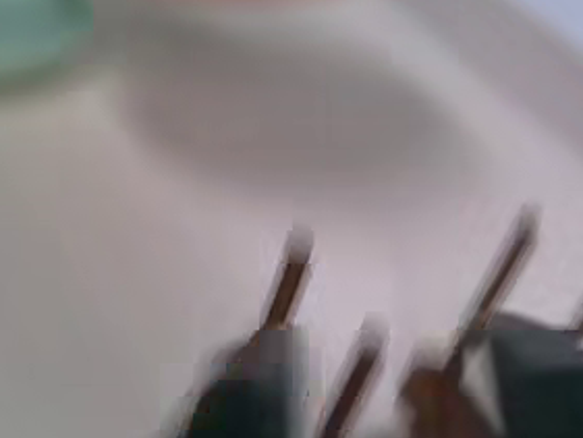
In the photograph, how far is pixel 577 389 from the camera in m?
0.075

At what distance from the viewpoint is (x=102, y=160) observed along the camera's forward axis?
0.408m

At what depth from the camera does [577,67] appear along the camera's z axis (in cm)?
72.8

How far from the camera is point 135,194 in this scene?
0.393m

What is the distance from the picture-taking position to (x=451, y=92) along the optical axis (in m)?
0.607
